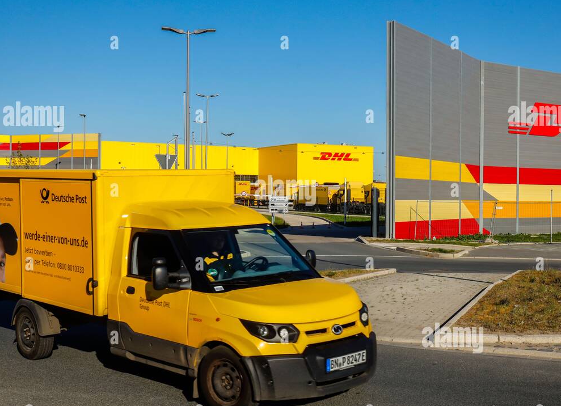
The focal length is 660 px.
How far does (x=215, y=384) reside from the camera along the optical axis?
6.56 m

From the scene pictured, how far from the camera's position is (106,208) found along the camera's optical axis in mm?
7722

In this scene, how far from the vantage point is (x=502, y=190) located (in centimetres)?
3809

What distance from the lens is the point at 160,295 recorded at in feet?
23.2

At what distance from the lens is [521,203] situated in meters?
38.4

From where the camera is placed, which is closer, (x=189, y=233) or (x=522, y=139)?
(x=189, y=233)

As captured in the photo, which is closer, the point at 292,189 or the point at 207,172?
the point at 207,172

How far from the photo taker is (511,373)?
8208 millimetres

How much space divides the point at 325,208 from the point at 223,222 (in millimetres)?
62093

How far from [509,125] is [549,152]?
3581 mm

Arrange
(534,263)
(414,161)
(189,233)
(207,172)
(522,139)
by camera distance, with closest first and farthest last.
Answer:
(189,233), (207,172), (534,263), (414,161), (522,139)

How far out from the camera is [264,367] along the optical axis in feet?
20.0

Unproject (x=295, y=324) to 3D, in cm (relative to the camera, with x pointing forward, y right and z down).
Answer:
(619, 14, 114)

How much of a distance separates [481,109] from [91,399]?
3407cm

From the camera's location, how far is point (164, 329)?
7.05 meters

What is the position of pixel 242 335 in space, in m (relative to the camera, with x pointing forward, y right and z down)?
(6.23, -0.36, 1.26)

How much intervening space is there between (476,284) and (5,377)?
10.4 metres

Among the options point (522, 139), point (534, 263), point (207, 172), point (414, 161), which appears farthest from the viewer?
point (522, 139)

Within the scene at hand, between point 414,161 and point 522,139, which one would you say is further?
point 522,139

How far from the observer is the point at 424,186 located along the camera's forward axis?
33.1 meters

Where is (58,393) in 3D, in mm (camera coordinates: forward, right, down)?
(7372, -2485, 2127)

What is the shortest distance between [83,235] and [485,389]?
5012mm

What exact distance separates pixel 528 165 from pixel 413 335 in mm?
31777
